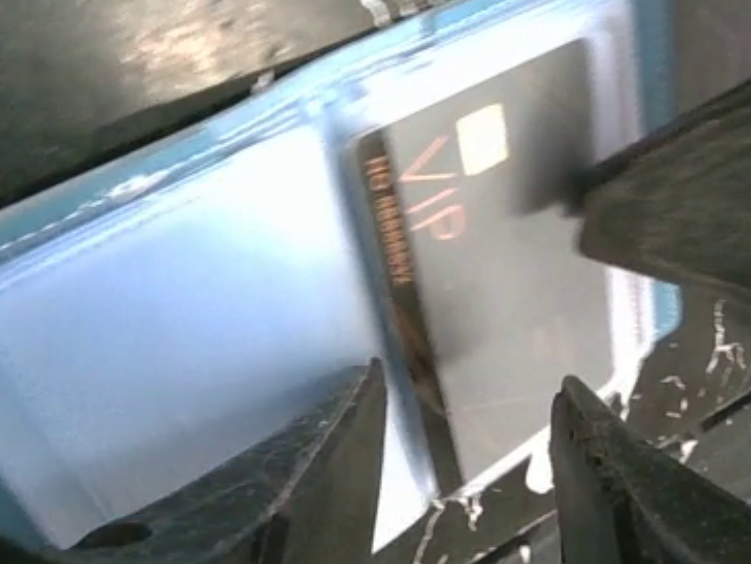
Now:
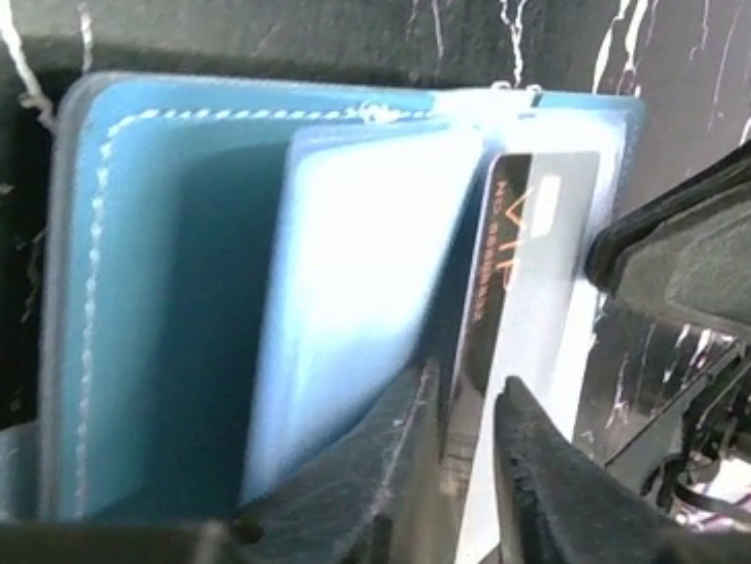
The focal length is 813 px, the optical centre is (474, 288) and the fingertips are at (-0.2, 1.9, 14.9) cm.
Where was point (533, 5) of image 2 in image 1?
out of view
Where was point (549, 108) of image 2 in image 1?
[459, 29]
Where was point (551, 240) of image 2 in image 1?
[510, 176]
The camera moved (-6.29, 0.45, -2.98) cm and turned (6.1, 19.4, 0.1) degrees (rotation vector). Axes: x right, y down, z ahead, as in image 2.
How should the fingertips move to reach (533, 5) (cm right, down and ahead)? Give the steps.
Same point in image 1: out of view, so can't triangulate
Estimated depth ≈ 15.1 cm
Right of the camera = (x - centre x) * depth / focal length = (533 - 474) * 15.1 / 813 = 1.1 cm
Down from the camera = (y - centre y) * depth / focal length = (5 - 288) * 15.1 / 813 = -5.3 cm
From the fingertips = (right, down, depth) - fingertips = (1.1, -5.3, 15.1) - (-0.2, 1.9, 14.9) = (1.3, -7.2, 0.2) cm
Would closing now pinch that exact spot? no
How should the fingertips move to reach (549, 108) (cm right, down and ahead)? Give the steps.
Same point in image 1: (459, 29)
Lens distortion: small
Corrected for the turn = (459, 29) rotated by (-6.1, -19.4, -0.1) degrees = (175, 109)
Parallax in x = 175 - 549 = -374 px
Pixels from centre = 175 - 474 = -299 px
Depth = (focal length * move right - pixels from centre * move ahead) / parallax = (813 * (-6.29) - (-299) * (-2.98)) / (-374) = (-5113.77 - 891.02) / (-374) = -6004.79 / (-374) = 16.1 cm
Right of the camera = (x - centre x) * depth / focal length = (549 - 474) * 16.1 / 813 = 1.5 cm
Down from the camera = (y - centre y) * depth / focal length = (108 - 288) * 16.1 / 813 = -3.6 cm
From the fingertips = (right, down, depth) - fingertips = (1.5, -3.6, 16.1) - (-0.2, 1.9, 14.9) = (1.7, -5.5, 1.2) cm
Would closing now pinch that exact spot? no
